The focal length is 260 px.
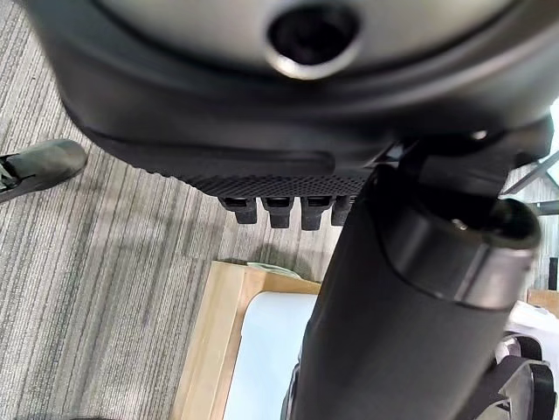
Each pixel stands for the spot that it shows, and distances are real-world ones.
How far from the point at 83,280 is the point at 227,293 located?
236mm

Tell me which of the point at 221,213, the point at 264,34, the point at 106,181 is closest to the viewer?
the point at 264,34

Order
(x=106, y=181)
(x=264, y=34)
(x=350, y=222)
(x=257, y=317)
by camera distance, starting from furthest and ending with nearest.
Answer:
(x=106, y=181) > (x=257, y=317) > (x=350, y=222) > (x=264, y=34)

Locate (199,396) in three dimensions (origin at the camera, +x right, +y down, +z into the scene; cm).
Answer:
(-15.4, 29.0, 43.6)

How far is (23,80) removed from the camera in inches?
15.52

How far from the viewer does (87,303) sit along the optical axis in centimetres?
43.5

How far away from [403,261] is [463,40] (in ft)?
0.131

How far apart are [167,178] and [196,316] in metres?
0.272

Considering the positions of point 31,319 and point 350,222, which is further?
point 31,319

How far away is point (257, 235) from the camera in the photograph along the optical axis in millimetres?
589

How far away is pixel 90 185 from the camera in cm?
43.6

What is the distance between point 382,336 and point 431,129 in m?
0.048

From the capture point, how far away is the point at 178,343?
0.507 meters

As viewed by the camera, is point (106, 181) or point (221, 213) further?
point (221, 213)

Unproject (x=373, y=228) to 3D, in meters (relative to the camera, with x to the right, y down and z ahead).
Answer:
(0.019, 0.002, 0.063)

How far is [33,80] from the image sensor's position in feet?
1.316

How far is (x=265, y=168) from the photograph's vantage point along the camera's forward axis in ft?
0.219

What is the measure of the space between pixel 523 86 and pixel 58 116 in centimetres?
57.5

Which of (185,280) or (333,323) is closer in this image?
(333,323)

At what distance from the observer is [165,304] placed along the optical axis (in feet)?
1.619

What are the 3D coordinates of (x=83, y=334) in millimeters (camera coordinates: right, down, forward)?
(-344, 188, 432)

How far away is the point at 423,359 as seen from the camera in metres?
0.062
